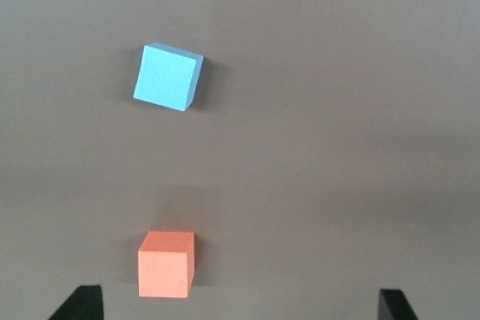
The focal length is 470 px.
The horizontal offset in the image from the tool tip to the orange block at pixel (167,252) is 120 mm to the left.
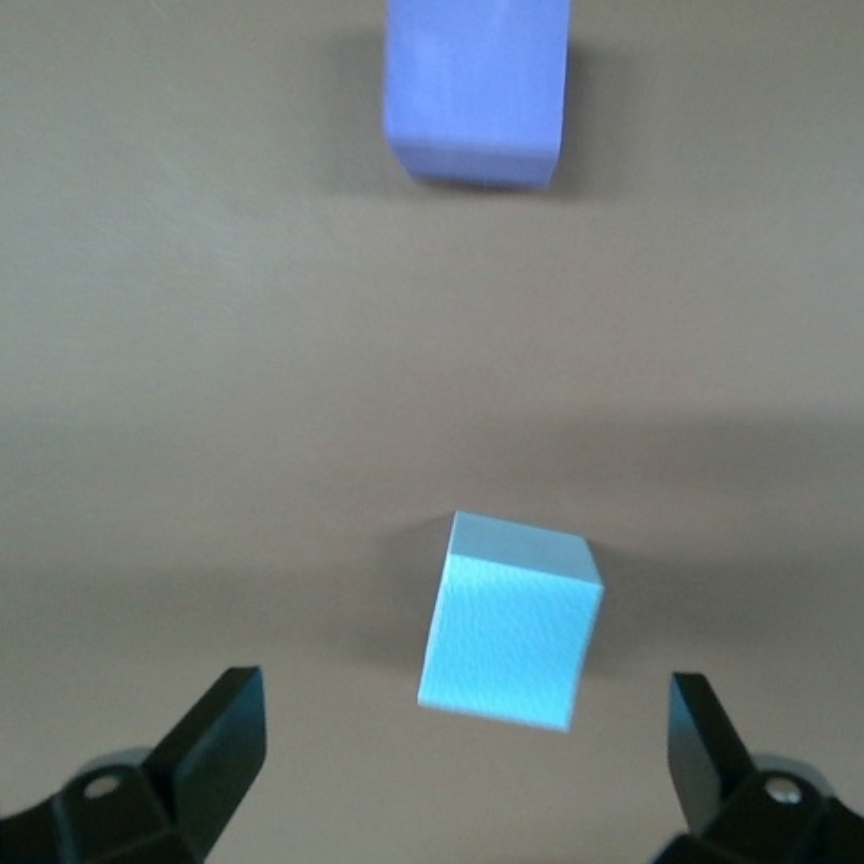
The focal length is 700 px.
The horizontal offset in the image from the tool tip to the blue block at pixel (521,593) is 12 mm to the right.
